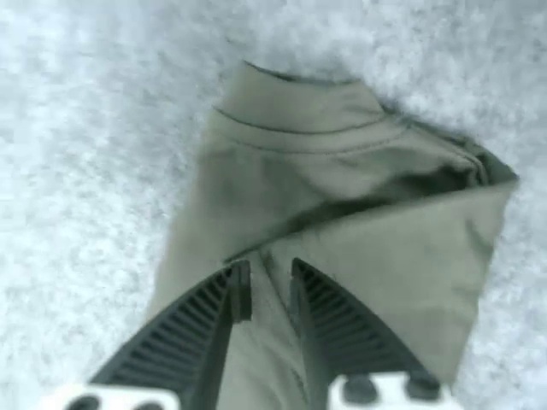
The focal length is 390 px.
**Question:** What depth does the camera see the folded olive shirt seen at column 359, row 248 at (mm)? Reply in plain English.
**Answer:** I'd say 149 mm.

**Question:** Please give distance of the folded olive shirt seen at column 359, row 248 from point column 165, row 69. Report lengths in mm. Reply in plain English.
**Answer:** It's about 115 mm.

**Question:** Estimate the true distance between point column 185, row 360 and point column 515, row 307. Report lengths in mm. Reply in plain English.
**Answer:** About 147 mm, straight-line.

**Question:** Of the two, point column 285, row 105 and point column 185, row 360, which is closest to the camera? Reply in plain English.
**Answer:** Looks like point column 185, row 360.

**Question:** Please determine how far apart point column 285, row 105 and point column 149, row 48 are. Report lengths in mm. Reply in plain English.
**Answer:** I'd say 73 mm.

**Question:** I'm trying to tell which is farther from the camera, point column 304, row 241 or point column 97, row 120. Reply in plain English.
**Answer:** That would be point column 97, row 120.

